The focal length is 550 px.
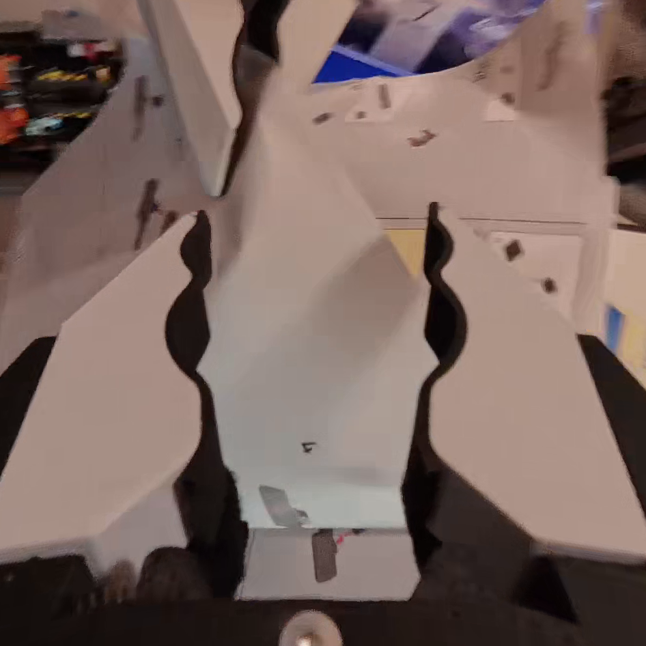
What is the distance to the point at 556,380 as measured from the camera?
0.277 ft

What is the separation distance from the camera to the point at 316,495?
0.195 m

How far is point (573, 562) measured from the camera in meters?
0.064

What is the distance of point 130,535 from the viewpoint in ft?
0.221

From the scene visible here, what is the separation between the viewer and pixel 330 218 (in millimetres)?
145

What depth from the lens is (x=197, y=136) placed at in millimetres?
143

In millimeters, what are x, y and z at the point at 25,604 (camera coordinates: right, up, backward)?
(-30, -28, -59)

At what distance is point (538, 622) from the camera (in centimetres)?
5.5

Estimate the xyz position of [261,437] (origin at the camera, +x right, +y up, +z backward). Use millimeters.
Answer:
(-20, -35, -182)

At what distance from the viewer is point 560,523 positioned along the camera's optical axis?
6.7 cm

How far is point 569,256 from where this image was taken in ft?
0.612
